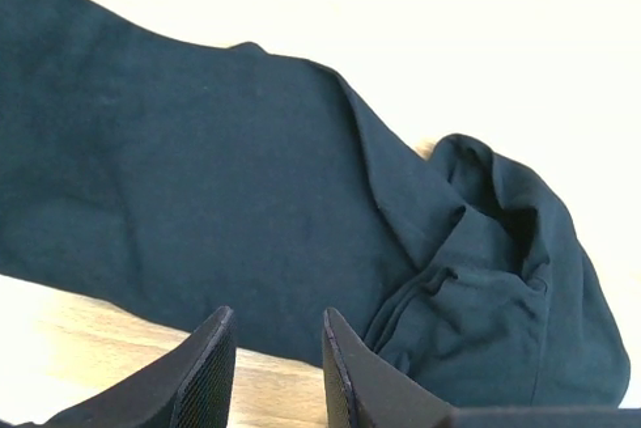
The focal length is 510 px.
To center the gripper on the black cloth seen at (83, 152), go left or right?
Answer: Left.
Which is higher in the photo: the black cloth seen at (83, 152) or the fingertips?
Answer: The black cloth seen at (83, 152).
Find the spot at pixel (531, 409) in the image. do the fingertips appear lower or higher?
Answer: Higher.
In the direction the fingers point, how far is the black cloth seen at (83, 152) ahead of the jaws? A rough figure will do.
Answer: 14 centimeters.
